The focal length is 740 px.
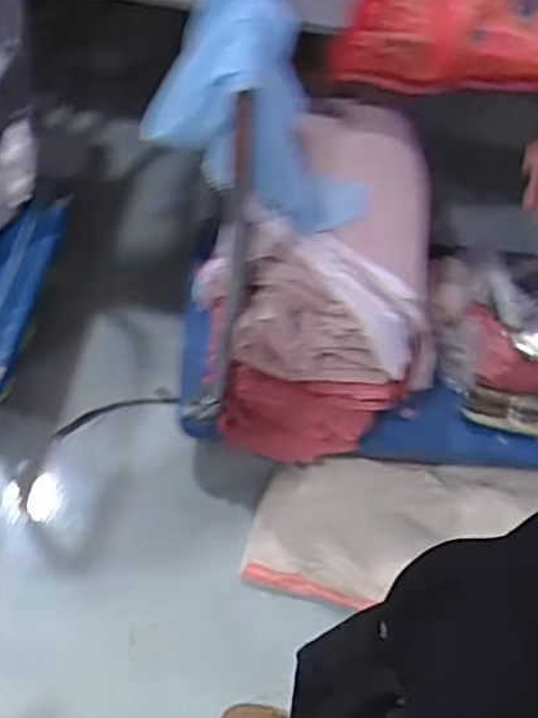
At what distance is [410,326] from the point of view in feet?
3.992

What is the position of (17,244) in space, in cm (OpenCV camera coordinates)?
(-56.1, -25.4, 164.1)

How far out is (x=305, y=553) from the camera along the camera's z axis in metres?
1.500

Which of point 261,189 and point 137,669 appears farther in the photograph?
point 137,669

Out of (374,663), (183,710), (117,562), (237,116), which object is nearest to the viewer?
(374,663)

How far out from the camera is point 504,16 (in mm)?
1442

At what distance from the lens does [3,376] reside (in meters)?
1.438

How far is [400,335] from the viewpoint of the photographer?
1.220 meters

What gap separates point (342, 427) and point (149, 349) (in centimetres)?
57.1

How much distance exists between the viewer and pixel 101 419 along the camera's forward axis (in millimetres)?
1597

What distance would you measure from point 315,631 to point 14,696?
0.588 metres

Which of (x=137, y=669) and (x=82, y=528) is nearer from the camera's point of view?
(x=137, y=669)

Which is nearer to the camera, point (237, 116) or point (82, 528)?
point (237, 116)

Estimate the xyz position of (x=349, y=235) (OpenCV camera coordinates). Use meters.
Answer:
(0.129, -0.199, 1.262)

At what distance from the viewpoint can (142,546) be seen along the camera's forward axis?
1495mm

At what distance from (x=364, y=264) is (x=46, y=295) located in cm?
75.0

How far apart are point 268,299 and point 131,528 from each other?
63.2 centimetres

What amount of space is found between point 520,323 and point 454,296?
14.2 cm

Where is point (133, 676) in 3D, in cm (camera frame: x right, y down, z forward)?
(-25.7, 60.8, 134.5)

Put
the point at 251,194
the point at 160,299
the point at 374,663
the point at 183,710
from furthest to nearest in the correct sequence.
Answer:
the point at 160,299 > the point at 183,710 > the point at 251,194 > the point at 374,663

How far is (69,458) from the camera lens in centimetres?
156.4

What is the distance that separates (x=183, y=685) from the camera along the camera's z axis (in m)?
1.343

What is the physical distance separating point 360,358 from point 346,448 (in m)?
0.257
